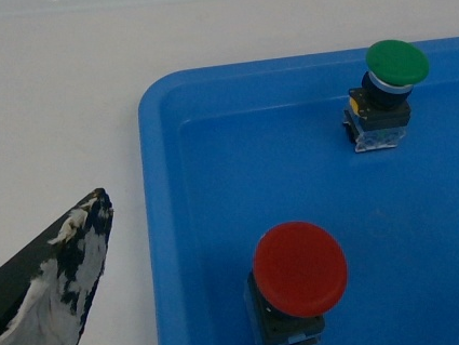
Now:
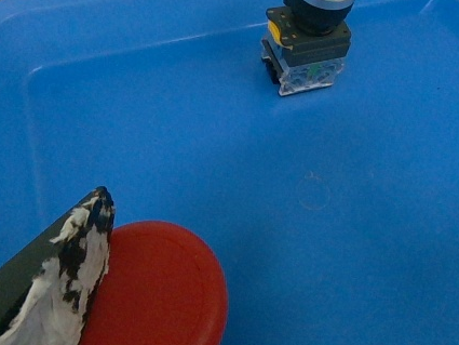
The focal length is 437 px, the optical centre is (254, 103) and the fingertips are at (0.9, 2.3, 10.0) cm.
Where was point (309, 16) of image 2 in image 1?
[379, 97]
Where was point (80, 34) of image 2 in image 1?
[215, 98]
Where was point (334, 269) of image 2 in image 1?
[391, 280]
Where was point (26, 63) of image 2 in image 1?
[179, 116]
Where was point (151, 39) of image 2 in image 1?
[263, 104]
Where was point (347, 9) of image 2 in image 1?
[407, 93]
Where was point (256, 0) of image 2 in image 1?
[340, 80]
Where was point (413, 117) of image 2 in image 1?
out of view
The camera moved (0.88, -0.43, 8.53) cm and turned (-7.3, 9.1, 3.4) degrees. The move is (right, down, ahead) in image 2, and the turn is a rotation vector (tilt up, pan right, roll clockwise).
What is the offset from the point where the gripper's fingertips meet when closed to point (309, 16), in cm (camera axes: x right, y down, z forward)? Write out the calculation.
Match in image 1: (379, 97)
Lens distortion: small
Without the rotation = (379, 97) rotated by (7.3, -9.1, -3.4) degrees = (305, 37)
Parallax in y = 37 - 16 = 21 px
Pixels from centre = 37 - 103 = -66 px
Depth = (focal length × move down - pixels from centre × move ahead) / parallax = (437 × (-0.43) - (-66) × 8.53) / 21 = (-187.91 - (-562.98)) / 21 = 375.07 / 21 = 17.9 cm
Right of the camera = (x - centre x) × depth / focal length = (309 - 254) × 17.9 / 437 = 2.3 cm
Down from the camera = (y - centre y) × depth / focal length = (16 - 103) × 17.9 / 437 = -3.6 cm
From the fingertips = (right, down, depth) - fingertips = (2.3, -3.6, 17.9) - (0.9, 2.3, 10.0) = (1.4, -5.9, 7.9) cm
Would closing now pinch that exact spot? no
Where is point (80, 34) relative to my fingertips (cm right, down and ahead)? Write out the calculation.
Match in image 1: (215, 98)
Lens distortion: small
Without the rotation = (215, 98) rotated by (7.3, -9.1, -3.4) degrees = (141, 45)
Parallax in x = 141 - 80 = 61 px
Pixels from centre = 141 - 254 = -113 px
Depth = (focal length × move right - pixels from centre × move ahead) / parallax = (437 × 0.88 - (-113) × 8.53) / 61 = (384.56 - (-963.89)) / 61 = 1348.45 / 61 = 22.1 cm
Right of the camera = (x - centre x) × depth / focal length = (80 - 254) × 22.1 / 437 = -8.8 cm
Down from the camera = (y - centre y) × depth / focal length = (34 - 103) × 22.1 / 437 = -3.5 cm
From the fingertips = (right, down, depth) - fingertips = (-8.8, -3.5, 22.1) - (0.9, 2.3, 10.0) = (-9.7, -5.8, 12.1) cm
Would closing now pinch that exact spot? no
